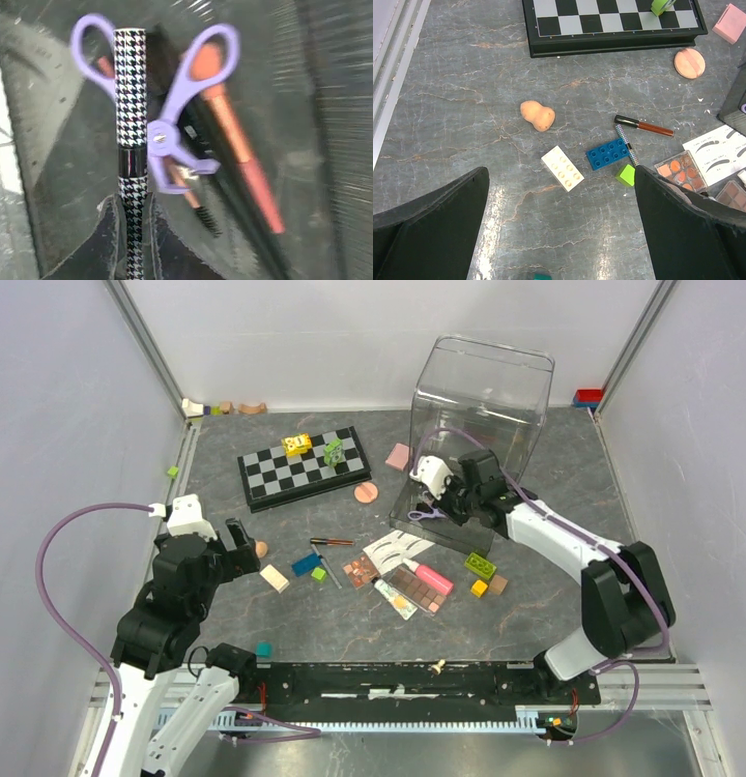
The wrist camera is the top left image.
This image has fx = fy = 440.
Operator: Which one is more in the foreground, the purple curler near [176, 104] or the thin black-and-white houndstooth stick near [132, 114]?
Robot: thin black-and-white houndstooth stick
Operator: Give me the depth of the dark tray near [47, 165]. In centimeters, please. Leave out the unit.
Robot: 22.6
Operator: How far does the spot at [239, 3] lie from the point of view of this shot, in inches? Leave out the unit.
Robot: 10.1
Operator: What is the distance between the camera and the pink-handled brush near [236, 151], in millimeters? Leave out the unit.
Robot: 250
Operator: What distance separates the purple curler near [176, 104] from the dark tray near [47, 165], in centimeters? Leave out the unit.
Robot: 7.4
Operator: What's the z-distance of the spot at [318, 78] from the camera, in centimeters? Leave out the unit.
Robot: 20.5
